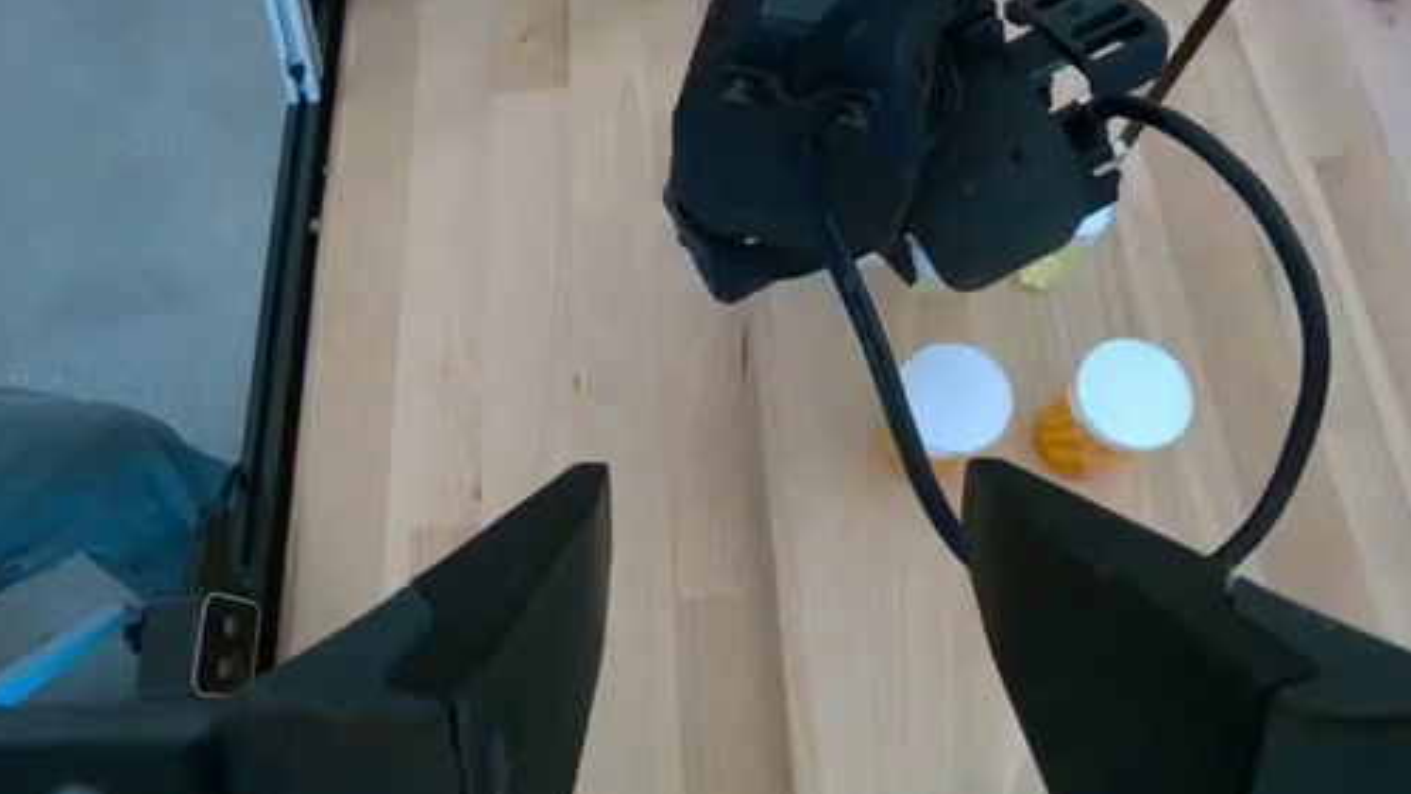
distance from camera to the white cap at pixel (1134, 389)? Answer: 14.0 inches.
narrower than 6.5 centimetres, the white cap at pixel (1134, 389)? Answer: Yes.
